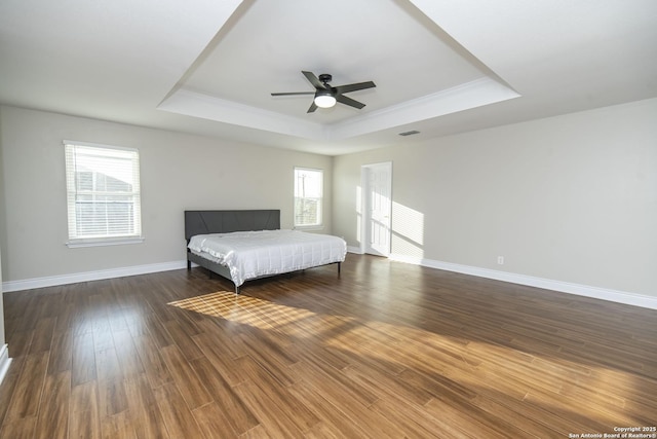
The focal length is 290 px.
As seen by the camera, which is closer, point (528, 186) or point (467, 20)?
point (467, 20)

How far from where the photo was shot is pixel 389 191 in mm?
6625

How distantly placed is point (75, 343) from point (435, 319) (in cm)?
350

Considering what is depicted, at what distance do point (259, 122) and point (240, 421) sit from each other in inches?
172

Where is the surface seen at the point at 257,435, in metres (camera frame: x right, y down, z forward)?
(-0.39, 1.18, 1.59)

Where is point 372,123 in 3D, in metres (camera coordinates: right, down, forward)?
(0.77, -1.69, 5.13)

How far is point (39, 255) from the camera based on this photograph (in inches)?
167

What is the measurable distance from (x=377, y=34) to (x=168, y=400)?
133 inches

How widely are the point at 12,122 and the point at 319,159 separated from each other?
554 cm

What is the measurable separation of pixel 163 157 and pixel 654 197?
23.9 feet

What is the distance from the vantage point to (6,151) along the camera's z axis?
398 centimetres

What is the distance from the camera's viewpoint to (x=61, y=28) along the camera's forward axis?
2188mm

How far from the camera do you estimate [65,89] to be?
133 inches

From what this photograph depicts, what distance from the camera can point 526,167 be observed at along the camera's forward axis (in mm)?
4609

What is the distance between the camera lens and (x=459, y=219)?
5.43 m

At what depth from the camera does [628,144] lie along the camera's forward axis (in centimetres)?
378

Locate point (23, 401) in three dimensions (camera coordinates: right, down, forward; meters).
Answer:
(-1.94, 1.15, 1.83)

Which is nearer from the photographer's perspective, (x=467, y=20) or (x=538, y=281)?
(x=467, y=20)

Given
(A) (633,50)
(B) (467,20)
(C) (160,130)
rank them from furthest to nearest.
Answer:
(C) (160,130), (A) (633,50), (B) (467,20)

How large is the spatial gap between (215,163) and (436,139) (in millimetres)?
4452

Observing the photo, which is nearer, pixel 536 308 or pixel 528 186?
pixel 536 308

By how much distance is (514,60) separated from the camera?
2697 mm

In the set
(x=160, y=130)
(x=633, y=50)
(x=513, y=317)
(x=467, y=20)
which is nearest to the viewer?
(x=467, y=20)
